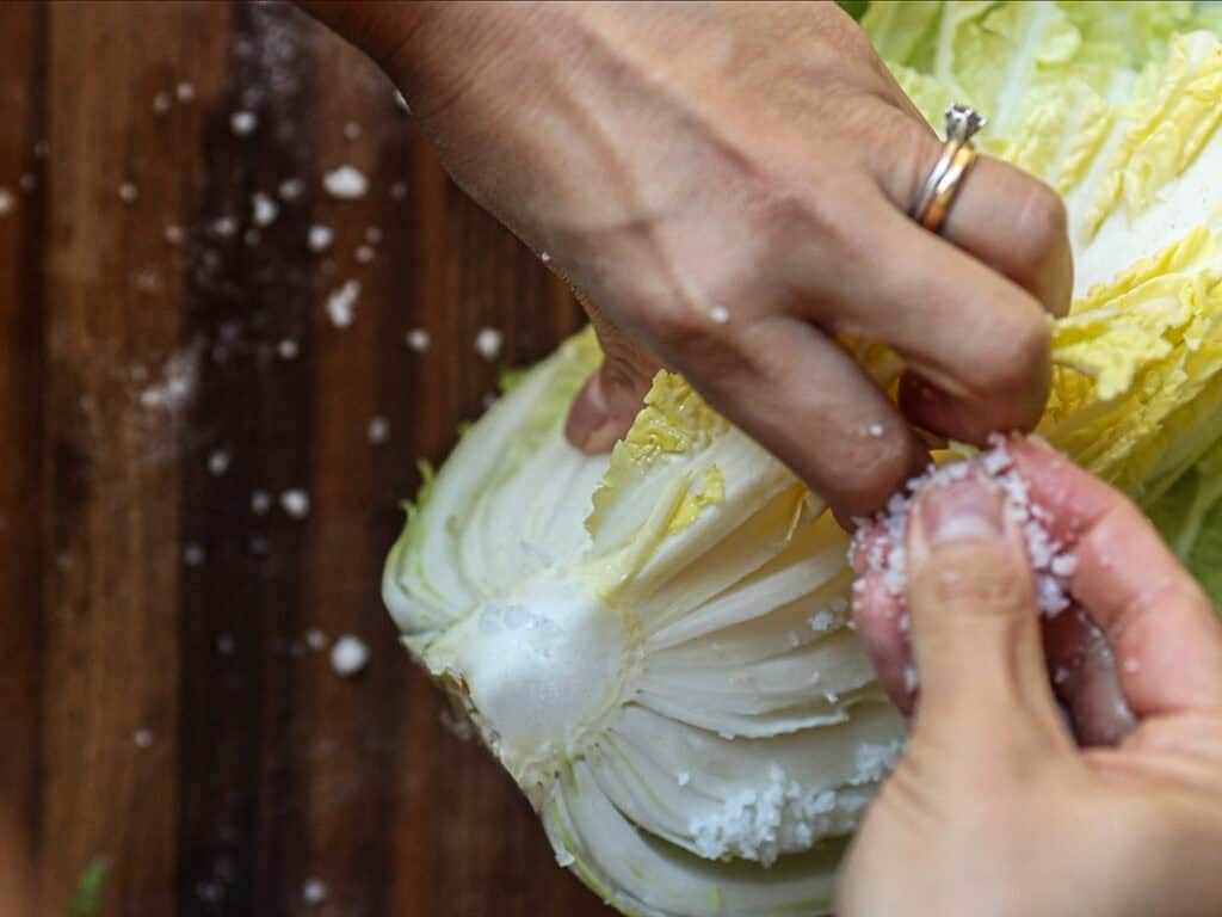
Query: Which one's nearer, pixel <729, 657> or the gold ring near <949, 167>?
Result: The gold ring near <949, 167> is closer.
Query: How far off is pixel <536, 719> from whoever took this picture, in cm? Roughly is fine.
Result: Somewhere near 41cm.
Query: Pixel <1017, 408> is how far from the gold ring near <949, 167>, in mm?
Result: The distance is about 45mm.
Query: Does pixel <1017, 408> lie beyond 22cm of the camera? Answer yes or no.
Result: Yes
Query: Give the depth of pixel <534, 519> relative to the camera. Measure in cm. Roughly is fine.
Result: It's about 45cm away.
